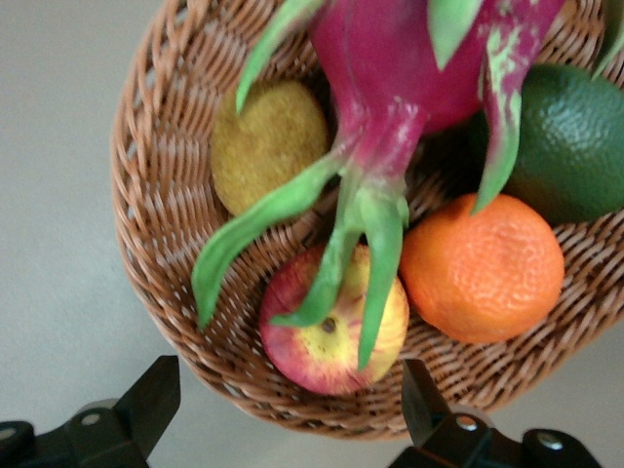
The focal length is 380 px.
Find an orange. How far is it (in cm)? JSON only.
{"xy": [482, 273], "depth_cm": 15.7}
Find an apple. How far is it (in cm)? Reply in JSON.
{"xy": [315, 356], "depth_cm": 17.0}
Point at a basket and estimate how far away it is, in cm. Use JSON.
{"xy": [189, 58], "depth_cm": 15.9}
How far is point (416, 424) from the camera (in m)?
0.128
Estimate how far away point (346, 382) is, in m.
0.170
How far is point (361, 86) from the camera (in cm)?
13.9
